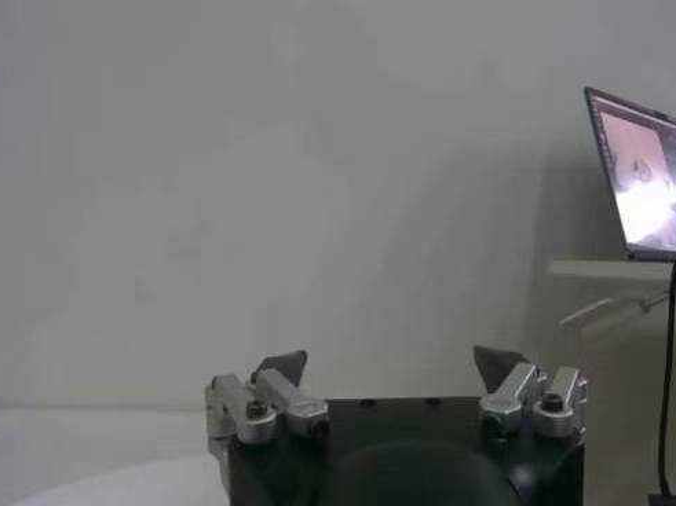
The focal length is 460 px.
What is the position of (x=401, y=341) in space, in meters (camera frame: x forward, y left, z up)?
(0.593, -0.085, -0.117)

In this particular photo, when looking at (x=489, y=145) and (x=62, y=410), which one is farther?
(x=489, y=145)

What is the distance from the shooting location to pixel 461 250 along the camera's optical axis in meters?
0.62

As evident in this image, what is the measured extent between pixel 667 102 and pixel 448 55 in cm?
41.2

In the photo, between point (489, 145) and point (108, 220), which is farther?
point (489, 145)

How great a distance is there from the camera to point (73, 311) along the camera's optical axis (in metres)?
0.51

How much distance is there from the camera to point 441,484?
11.0cm

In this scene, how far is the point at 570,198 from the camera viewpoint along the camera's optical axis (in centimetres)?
66.3

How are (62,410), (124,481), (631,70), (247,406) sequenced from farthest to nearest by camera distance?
(631,70) > (62,410) > (124,481) > (247,406)

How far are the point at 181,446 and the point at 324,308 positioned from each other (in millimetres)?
221

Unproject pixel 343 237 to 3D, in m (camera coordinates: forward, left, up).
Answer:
(0.579, -0.008, 0.020)

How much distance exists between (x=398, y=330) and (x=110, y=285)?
341mm

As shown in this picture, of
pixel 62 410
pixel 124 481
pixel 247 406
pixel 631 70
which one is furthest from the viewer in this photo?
pixel 631 70

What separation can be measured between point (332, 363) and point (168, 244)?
23.9 centimetres

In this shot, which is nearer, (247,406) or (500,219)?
(247,406)

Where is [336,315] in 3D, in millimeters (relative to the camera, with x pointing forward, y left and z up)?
(572, 0, -79)

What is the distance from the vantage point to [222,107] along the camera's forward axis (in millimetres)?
543

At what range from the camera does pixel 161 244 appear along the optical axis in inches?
20.74

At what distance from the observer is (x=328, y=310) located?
57.0 centimetres

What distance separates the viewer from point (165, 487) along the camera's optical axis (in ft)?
1.13

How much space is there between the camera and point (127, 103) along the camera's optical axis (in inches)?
20.45

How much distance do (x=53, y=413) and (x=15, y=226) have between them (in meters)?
0.19

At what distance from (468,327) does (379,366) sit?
0.463ft
